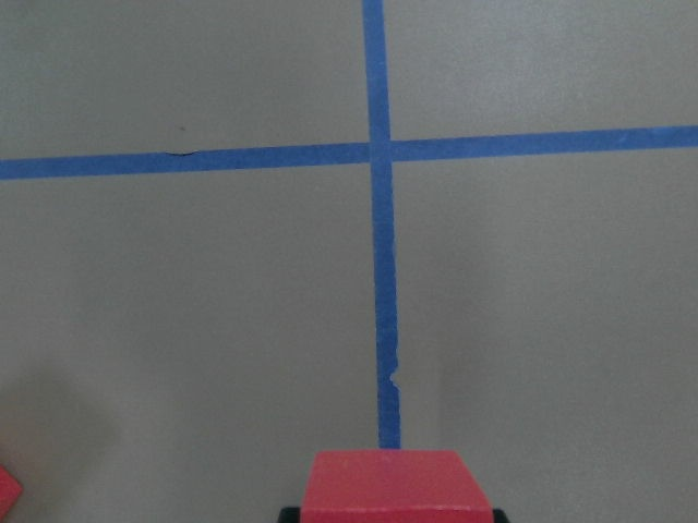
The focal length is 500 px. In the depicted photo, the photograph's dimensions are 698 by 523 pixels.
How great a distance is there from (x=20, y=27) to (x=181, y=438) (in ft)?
0.73

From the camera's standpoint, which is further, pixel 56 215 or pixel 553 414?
pixel 56 215

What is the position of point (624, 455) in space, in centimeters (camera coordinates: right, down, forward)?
(11.8, 8.5, 21.6)

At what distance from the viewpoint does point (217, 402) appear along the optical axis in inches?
9.10

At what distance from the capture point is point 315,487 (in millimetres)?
145

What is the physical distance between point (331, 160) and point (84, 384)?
0.16 m

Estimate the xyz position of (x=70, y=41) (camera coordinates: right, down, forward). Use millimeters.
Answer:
(-141, -110, 252)

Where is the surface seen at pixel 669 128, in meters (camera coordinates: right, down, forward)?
(0.145, -0.060, 0.227)

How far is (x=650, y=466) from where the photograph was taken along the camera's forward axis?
0.21m

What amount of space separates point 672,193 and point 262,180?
186mm

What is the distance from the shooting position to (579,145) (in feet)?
0.75

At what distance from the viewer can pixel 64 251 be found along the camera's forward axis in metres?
0.24

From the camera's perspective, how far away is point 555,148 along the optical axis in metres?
0.23

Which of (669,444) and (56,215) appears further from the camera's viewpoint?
(56,215)

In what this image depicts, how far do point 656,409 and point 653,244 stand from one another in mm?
72

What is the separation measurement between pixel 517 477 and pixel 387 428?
5.9cm

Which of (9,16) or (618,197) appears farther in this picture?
(9,16)

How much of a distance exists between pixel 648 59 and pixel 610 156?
0.162 ft

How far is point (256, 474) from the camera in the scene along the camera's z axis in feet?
0.74

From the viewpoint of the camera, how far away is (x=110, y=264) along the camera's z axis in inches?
9.49

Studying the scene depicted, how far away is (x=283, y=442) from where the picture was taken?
0.23 metres
